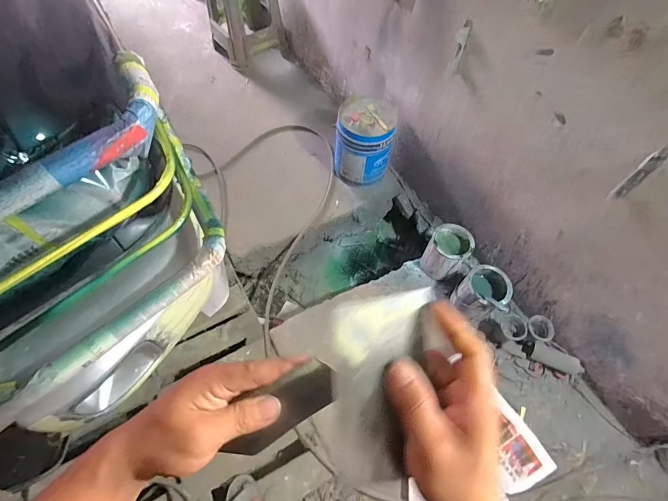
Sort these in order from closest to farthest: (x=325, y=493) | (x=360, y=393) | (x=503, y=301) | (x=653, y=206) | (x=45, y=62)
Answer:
(x=360, y=393), (x=45, y=62), (x=653, y=206), (x=325, y=493), (x=503, y=301)

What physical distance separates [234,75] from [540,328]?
7.152 ft

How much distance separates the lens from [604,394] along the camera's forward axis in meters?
1.293

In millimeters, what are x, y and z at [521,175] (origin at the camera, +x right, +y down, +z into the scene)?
(647, -257, 1226)

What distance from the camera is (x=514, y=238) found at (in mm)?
1378

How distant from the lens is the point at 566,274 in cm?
123.8

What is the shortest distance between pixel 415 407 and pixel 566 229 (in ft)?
3.774

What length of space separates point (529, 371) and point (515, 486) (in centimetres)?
40.0

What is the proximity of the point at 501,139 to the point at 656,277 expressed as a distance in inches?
23.93

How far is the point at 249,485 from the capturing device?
3.624 feet

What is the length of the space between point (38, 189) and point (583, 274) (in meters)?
1.411

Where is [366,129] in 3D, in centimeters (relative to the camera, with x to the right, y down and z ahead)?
(14.1, -52.7, 154.4)

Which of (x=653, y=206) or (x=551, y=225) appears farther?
(x=551, y=225)

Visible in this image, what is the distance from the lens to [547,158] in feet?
3.606

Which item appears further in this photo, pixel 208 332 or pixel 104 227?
pixel 208 332

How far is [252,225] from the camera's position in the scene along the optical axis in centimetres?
172.8

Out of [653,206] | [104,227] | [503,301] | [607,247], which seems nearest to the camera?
[104,227]

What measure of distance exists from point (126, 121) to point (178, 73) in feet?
6.623

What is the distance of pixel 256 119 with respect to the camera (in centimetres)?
209.5

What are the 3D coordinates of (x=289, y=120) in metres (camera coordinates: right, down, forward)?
(-0.262, -0.773, 2.110)

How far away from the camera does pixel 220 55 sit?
230.7 centimetres

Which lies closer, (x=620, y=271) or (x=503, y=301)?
(x=620, y=271)

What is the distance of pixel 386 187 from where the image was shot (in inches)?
74.87
